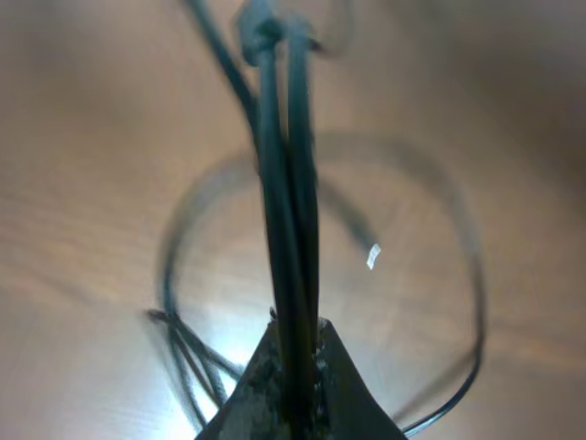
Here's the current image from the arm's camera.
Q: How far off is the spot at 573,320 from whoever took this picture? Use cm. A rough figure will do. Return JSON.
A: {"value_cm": 26}
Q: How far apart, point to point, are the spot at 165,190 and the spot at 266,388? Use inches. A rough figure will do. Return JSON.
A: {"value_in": 10}
